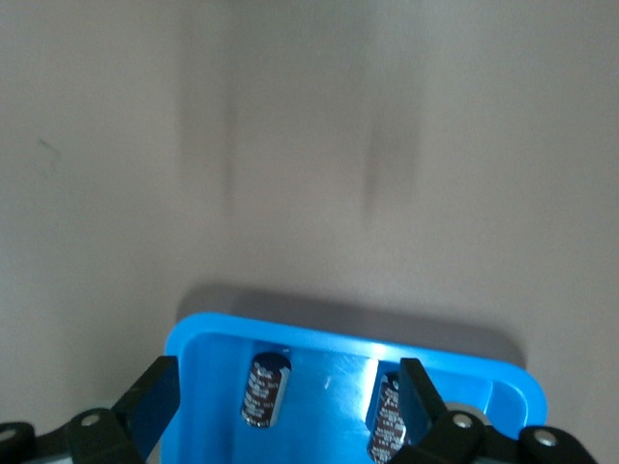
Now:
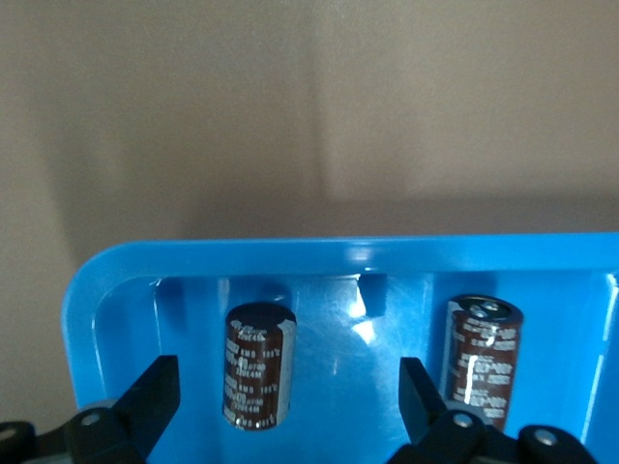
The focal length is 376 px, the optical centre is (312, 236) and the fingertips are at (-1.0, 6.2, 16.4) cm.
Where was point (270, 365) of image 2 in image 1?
[271, 392]
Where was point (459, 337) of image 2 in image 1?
[382, 398]
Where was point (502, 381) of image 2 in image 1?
[403, 429]
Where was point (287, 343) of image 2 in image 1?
[283, 381]
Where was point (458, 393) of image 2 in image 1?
[378, 431]
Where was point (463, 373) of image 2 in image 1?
[381, 419]
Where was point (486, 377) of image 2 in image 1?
[394, 424]
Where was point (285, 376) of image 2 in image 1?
[279, 400]
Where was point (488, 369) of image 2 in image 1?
[395, 420]
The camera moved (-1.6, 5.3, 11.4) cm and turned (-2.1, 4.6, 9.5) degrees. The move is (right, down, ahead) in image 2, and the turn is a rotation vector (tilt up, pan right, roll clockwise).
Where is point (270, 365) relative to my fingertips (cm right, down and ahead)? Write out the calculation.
In image 1: (271, 392)
Lens distortion: small
Without the rotation = (271, 392) rotated by (2.1, -4.6, -9.5) degrees = (266, 385)
Parallax in y = 385 - 365 = 20 px
Pixels from centre = 385 - 236 = 149 px
Depth = (focal length * move down - pixels from centre * move ahead) / parallax = (376 * 5.3 - 149 * 11.4) / 20 = (1992.8 - 1698.6) / 20 = 294.2 / 20 = 14.7 cm
Right of the camera = (x - centre x) * depth / focal length = (270 - 312) * 14.7 / 376 = -1.6 cm
Down from the camera = (y - centre y) * depth / focal length = (365 - 236) * 14.7 / 376 = 5.0 cm
From the fingertips = (right, down, depth) - fingertips = (-1.6, 5.0, 14.7) - (-1.0, 6.2, 16.4) = (-0.6, -1.2, -1.7) cm
If I closed now, would that point be between the fingertips? maybe
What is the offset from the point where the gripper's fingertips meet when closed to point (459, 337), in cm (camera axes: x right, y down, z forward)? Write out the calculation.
In image 1: (382, 398)
Lens distortion: small
Without the rotation = (382, 398) rotated by (2.1, -4.6, -9.5) degrees = (374, 369)
Parallax in x = 374 - 459 = -85 px
Pixels from centre = 374 - 312 = 62 px
Depth = (focal length * move right - pixels from centre * move ahead) / parallax = (376 * (-1.6) - 62 * 11.4) / (-85) = (-601.6 - 706.8) / (-85) = -1308.4 / (-85) = 15.4 cm
Right of the camera = (x - centre x) * depth / focal length = (459 - 312) * 15.4 / 376 = 6.0 cm
Down from the camera = (y - centre y) * depth / focal length = (337 - 236) * 15.4 / 376 = 4.1 cm
From the fingertips = (right, down, depth) - fingertips = (6.0, 4.1, 15.4) - (-1.0, 6.2, 16.4) = (7.0, -2.1, -1.0) cm
If I closed now, would that point be between the fingertips? no
